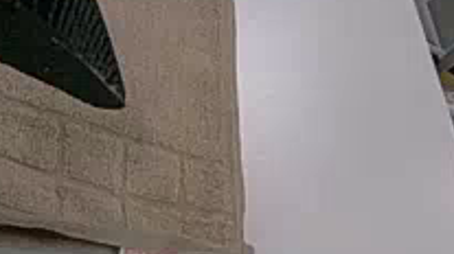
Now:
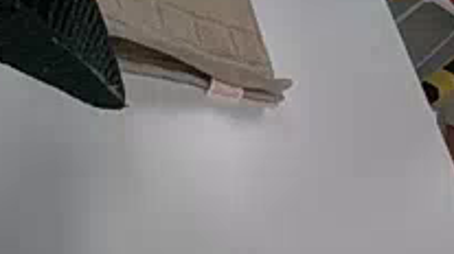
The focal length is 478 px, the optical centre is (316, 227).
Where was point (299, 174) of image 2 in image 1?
[256, 175]
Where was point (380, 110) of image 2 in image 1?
[379, 96]
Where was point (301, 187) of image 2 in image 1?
[257, 191]
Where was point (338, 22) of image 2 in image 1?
out of view
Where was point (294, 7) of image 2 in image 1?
out of view
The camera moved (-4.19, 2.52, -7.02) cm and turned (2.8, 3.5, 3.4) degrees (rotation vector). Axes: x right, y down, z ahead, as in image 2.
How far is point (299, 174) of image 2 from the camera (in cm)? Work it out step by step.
Same point in image 1: (256, 175)
Lens distortion: small
With the camera's turn undone = (256, 175) rotated by (-2.8, -3.5, -3.4) degrees = (224, 203)
Disparity in x = 224 - 299 = -75 px
Pixels from centre = 224 - 316 = -92 px
Depth = (focal length · move right - pixels from centre · move ahead) / disparity = (478 · (-4.19) - (-92) · (-7.02)) / (-75) = (-2002.82 - 645.84) / (-75) = -2648.66 / (-75) = 35.3 cm
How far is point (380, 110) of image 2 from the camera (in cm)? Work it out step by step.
Same point in image 1: (379, 96)
Lens distortion: small
With the camera's turn undone = (379, 96) rotated by (-2.8, -3.5, -3.4) degrees = (342, 119)
Disparity in x = 342 - 380 = -38 px
Pixels from centre = 342 - 316 = 26 px
Depth = (focal length · move right - pixels from centre · move ahead) / disparity = (478 · (-4.19) - 26 · (-7.02)) / (-38) = (-2002.82 - (-182.52)) / (-38) = -1820.3 / (-38) = 47.9 cm
